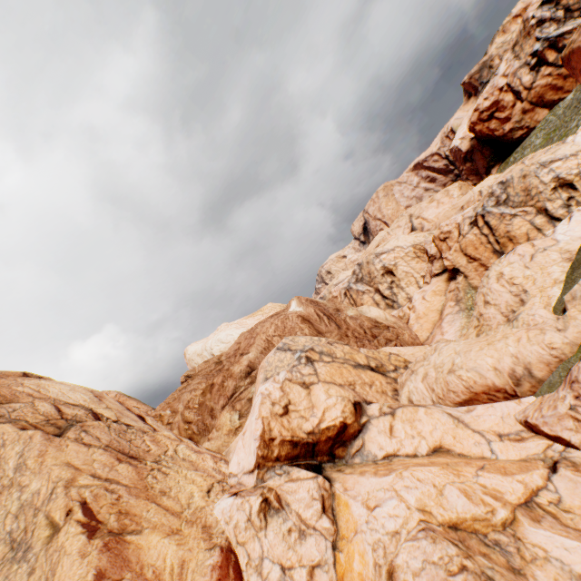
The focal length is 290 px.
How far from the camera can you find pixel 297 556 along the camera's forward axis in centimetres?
890

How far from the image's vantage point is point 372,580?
24.4ft

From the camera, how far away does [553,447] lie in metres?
8.49

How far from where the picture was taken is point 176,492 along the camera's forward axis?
35.3 feet

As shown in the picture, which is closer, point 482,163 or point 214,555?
point 214,555

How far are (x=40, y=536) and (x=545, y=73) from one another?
7617cm

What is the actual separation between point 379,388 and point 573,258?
374 inches

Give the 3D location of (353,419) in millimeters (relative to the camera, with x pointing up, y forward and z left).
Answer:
(-5354, 12023, -2611)

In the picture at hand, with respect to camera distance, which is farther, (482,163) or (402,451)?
(482,163)

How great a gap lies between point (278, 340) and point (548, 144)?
51156 mm

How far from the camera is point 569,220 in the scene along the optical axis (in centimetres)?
1270

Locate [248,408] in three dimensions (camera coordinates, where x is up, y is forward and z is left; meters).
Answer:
(-6.63, 16.25, 2.36)

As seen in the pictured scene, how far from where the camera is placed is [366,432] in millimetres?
11781

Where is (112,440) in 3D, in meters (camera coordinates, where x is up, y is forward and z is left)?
(-6.43, 12.43, 7.63)

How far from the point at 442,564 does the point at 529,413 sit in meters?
5.53

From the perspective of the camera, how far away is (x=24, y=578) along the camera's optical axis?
259 inches

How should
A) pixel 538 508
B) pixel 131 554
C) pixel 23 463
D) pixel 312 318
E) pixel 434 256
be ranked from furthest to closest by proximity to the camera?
pixel 434 256 → pixel 312 318 → pixel 23 463 → pixel 131 554 → pixel 538 508

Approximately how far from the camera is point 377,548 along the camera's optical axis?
25.3 ft

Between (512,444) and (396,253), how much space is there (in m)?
40.9

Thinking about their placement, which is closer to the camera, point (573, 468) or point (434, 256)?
point (573, 468)

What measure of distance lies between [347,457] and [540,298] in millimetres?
9902

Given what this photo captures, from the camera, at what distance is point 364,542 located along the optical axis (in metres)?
7.97

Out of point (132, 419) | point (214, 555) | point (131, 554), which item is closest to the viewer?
point (131, 554)
